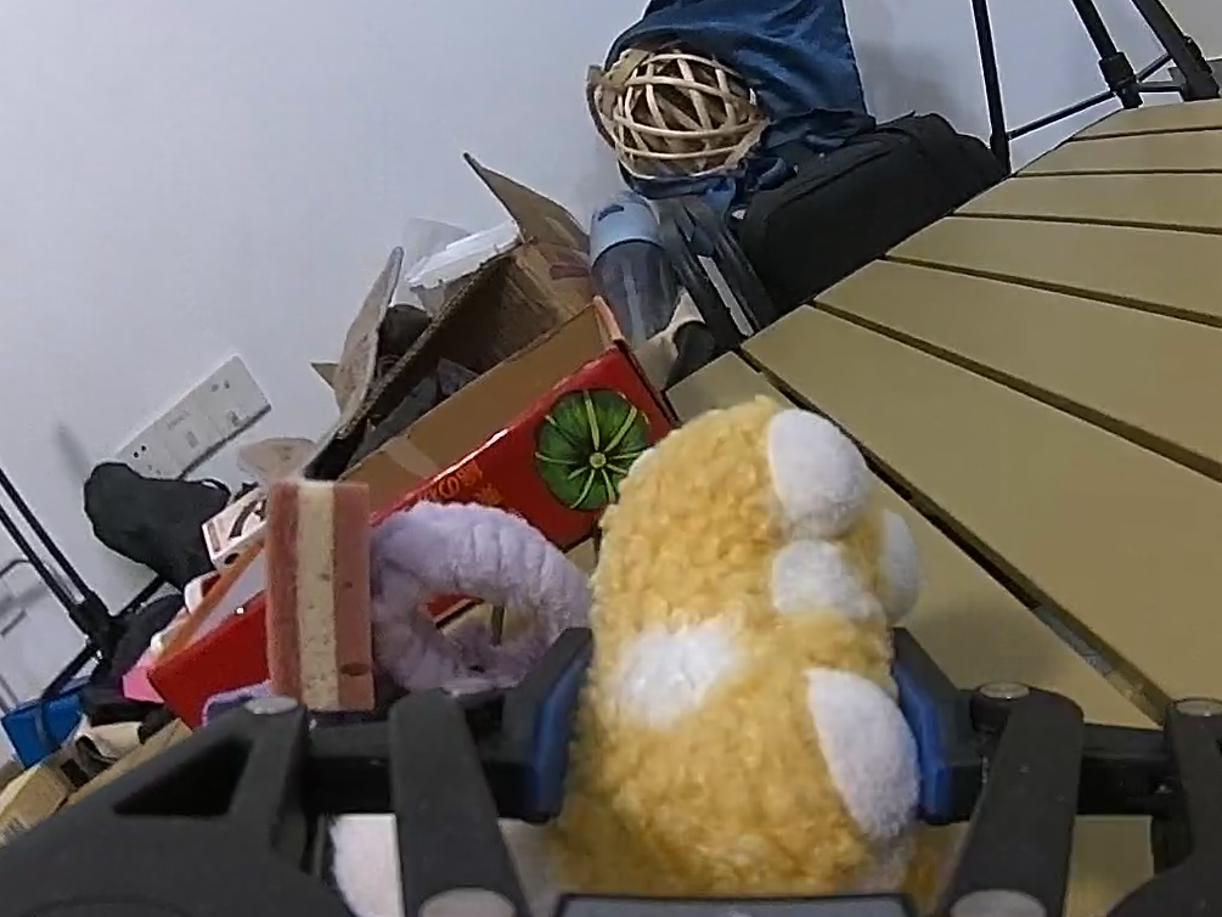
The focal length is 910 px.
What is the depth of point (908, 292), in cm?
50.6
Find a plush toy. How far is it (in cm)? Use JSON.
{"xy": [745, 758], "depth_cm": 9.8}
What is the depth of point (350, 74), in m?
1.060
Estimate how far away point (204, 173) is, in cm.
105.0
